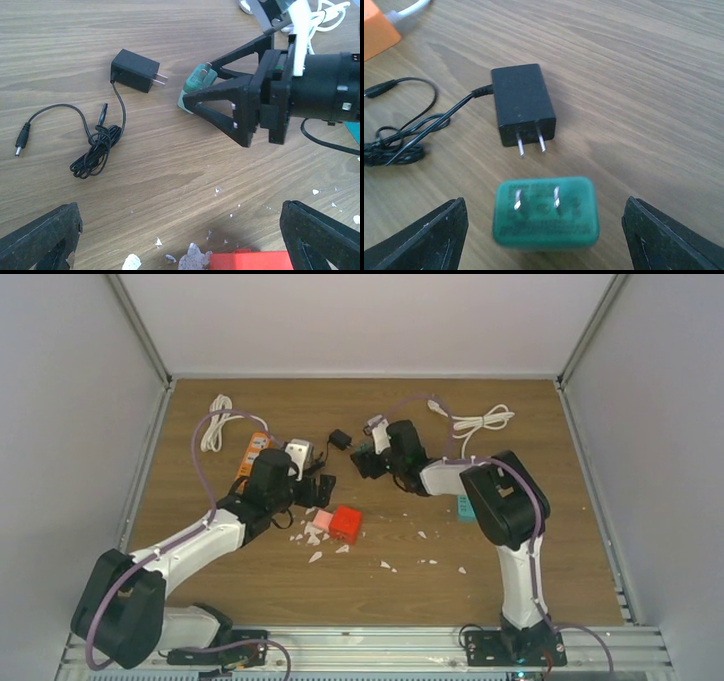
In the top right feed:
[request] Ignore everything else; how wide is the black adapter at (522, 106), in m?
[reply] About 0.033 metres across.
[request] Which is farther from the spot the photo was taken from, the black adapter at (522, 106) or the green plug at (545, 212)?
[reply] That's the black adapter.
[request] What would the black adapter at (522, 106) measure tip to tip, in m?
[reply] around 0.053 metres
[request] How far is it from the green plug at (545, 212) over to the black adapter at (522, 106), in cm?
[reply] Estimated: 6.7 centimetres.
